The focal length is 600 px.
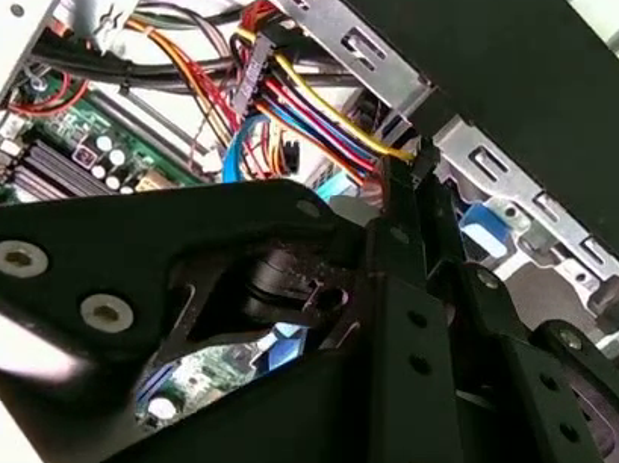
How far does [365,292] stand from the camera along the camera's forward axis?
0.101 metres

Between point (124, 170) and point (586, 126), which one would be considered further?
point (124, 170)

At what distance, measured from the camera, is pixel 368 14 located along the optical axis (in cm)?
14.3

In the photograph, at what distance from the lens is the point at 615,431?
0.334 feet

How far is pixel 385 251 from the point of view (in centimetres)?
11.6

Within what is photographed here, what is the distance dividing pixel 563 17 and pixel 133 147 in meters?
0.253

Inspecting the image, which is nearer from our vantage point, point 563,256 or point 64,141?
point 563,256

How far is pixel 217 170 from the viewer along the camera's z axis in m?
0.342

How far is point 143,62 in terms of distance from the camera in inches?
12.75

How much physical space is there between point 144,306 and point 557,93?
11.9 cm

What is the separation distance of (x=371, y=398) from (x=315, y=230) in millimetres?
42

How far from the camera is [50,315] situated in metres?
0.069

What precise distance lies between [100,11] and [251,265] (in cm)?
19.6

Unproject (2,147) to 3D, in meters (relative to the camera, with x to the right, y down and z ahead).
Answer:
(-0.156, -0.043, 0.320)

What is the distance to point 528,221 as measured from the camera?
18.2cm

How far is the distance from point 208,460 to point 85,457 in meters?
0.015

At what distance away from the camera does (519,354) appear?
0.311ft

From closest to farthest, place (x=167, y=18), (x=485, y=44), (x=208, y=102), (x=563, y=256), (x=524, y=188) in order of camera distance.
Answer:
(x=485, y=44)
(x=524, y=188)
(x=563, y=256)
(x=208, y=102)
(x=167, y=18)

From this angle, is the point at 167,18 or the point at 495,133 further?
the point at 167,18

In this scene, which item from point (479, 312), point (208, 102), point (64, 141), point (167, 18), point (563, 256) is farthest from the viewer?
point (64, 141)

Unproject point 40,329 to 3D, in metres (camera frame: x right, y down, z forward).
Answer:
(-0.029, 0.011, 0.068)

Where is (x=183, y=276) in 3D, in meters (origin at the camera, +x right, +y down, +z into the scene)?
(-0.019, 0.007, 0.092)

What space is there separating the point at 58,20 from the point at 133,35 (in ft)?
0.173
